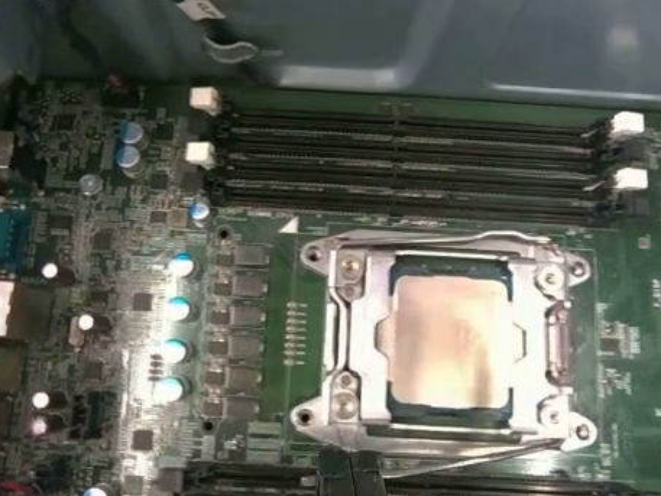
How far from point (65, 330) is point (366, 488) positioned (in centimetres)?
11.9

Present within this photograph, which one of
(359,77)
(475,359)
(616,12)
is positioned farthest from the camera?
(359,77)

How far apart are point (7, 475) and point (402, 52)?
19.2 cm

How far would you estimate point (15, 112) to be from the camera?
20.7cm

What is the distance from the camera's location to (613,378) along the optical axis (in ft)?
0.655

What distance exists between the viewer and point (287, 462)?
188 millimetres

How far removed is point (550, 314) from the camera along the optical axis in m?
0.197

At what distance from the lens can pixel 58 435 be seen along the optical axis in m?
0.185

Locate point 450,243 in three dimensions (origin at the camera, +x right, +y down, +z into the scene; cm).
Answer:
(4.2, -0.2, 20.4)

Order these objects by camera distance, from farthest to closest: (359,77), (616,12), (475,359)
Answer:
(359,77), (475,359), (616,12)

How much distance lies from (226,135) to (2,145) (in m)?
0.072

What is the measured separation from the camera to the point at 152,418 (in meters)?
0.189

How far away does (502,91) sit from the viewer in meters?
0.214

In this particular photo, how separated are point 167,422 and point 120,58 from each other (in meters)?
0.127

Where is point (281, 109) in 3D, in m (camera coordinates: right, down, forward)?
(-0.018, -0.051, 0.212)

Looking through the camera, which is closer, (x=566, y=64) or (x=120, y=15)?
(x=120, y=15)

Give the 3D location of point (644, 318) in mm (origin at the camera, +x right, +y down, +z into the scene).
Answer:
(111, 25, 204)

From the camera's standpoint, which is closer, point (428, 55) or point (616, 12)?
point (616, 12)

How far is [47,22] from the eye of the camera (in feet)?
0.566

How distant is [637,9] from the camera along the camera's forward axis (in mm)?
166

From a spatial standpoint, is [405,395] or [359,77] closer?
[405,395]

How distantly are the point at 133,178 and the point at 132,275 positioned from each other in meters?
0.036

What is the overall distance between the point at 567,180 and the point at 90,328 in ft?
0.569
